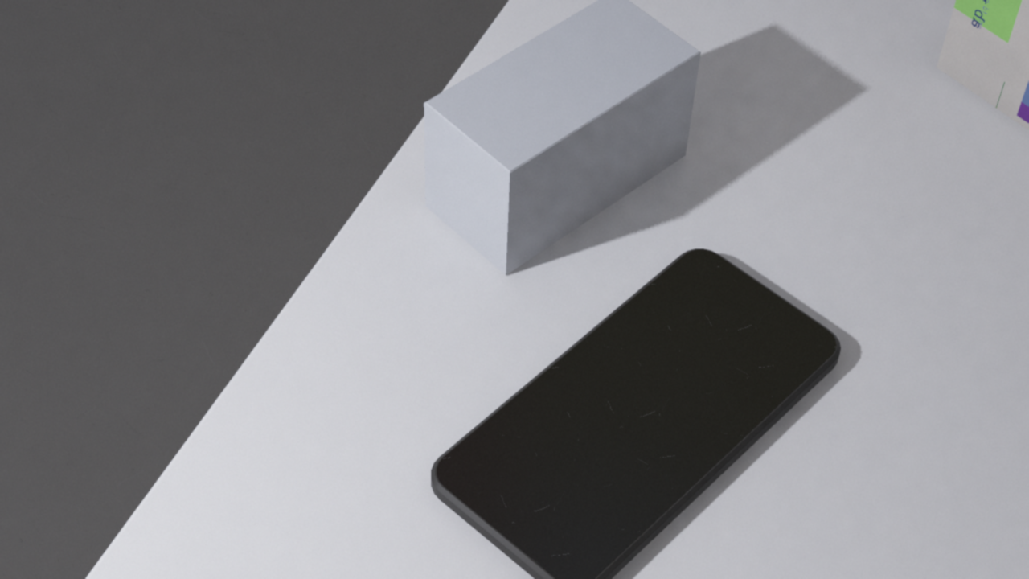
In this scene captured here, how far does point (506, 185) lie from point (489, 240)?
0.039 metres

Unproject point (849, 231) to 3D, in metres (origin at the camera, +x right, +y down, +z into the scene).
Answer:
(0.135, -0.023, 0.710)

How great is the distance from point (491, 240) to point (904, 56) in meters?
0.221

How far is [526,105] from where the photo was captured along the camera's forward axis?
0.667m

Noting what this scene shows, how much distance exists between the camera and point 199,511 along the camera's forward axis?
616mm

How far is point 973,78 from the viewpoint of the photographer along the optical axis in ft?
2.490

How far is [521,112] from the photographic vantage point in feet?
2.179

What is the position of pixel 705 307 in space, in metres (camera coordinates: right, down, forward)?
(0.073, 0.007, 0.671)

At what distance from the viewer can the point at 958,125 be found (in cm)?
75.1

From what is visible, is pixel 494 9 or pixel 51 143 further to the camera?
pixel 494 9

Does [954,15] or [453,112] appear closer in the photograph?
[453,112]

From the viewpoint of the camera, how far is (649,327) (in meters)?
0.664

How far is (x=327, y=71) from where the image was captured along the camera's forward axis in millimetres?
1842

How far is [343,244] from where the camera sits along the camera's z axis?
69.7 cm

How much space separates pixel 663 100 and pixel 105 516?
928mm

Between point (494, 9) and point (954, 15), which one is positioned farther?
point (494, 9)

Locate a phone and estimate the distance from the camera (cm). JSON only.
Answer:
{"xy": [634, 420], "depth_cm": 63.6}

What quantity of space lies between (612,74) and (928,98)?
163 millimetres
